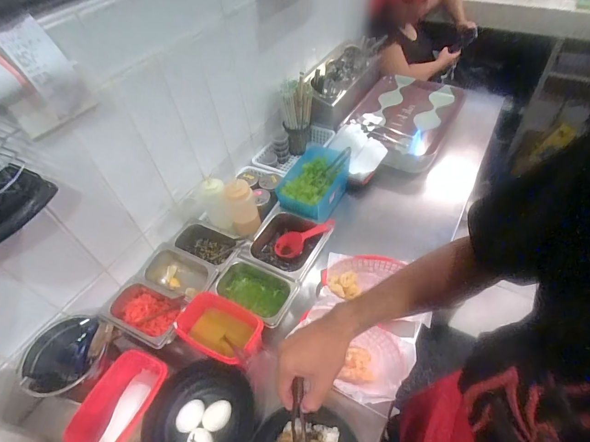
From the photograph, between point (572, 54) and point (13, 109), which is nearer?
point (13, 109)

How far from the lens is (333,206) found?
36.19 inches

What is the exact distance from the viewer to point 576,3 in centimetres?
153.8

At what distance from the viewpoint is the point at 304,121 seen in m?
1.059

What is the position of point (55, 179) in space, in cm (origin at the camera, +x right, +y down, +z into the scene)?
(-38.8, -6.8, 58.5)

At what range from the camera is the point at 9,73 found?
46.6 centimetres

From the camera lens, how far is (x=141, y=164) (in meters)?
0.715

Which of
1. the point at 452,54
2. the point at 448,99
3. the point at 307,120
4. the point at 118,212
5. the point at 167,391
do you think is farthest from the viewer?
the point at 452,54

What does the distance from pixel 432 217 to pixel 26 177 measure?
0.930 m

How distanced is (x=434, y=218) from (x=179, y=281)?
2.376 feet

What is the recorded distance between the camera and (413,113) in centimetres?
114.1

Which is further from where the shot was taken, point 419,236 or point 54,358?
point 419,236

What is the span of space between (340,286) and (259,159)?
1.632 ft

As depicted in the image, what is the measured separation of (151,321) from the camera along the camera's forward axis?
74.0cm

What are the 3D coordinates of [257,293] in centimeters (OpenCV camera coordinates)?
(-8.0, 16.1, 76.8)

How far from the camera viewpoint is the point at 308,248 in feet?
2.712

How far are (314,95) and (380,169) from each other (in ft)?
0.968

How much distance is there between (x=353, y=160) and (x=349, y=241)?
23.1 cm

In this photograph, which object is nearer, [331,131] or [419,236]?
[419,236]

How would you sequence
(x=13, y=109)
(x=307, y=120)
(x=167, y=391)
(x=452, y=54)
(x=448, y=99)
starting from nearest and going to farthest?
1. (x=13, y=109)
2. (x=167, y=391)
3. (x=307, y=120)
4. (x=448, y=99)
5. (x=452, y=54)

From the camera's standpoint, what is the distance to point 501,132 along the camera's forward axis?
1.822m

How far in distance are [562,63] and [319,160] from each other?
1.468 meters

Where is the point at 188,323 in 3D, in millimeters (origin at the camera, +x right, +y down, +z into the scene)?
(-211, 207, 708)
